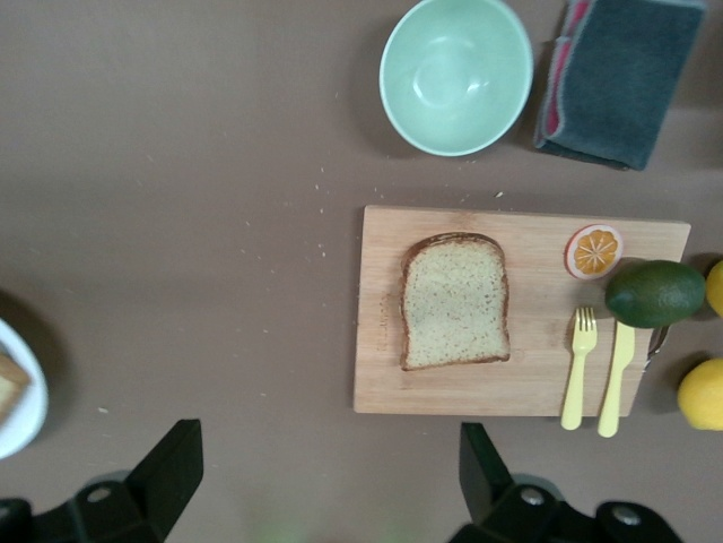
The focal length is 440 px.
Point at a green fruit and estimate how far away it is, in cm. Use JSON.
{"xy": [651, 293], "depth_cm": 39.7}
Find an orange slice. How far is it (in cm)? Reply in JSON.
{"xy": [593, 251], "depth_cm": 43.5}
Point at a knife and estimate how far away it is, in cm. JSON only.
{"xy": [624, 350], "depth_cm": 47.9}
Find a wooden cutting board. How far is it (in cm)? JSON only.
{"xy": [525, 385], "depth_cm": 49.7}
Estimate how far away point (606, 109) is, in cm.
38.5
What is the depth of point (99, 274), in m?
0.447
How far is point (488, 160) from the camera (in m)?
0.420
